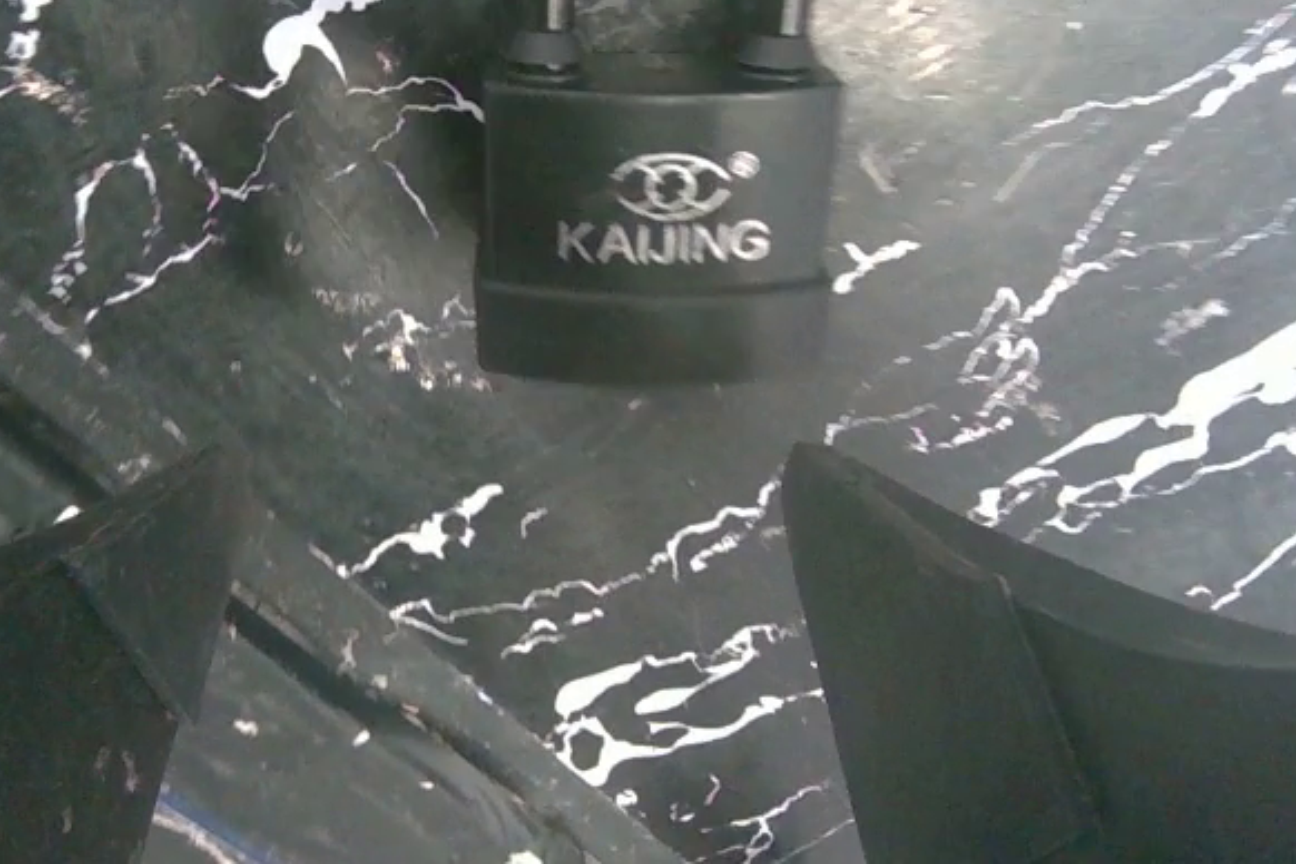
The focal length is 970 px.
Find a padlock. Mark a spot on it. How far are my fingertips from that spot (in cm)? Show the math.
Where the fingertips would meet: pixel (476, 454), depth ≈ 14.9 cm
Padlock: pixel (653, 283), depth ≈ 14.6 cm
Forward = object depth - fingertip depth = 14.6 - 14.9 = -0.3 cm
Right of the fingertips ≈ 2.7 cm
Down from the fingertips ≈ -2.6 cm
Total distance = √(forward² + right² + down²) = √((-0.3)² + 2.7² + (-2.6)²) = 3.8 cm
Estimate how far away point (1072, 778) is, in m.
0.072
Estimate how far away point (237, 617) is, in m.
0.230
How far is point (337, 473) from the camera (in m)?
0.202
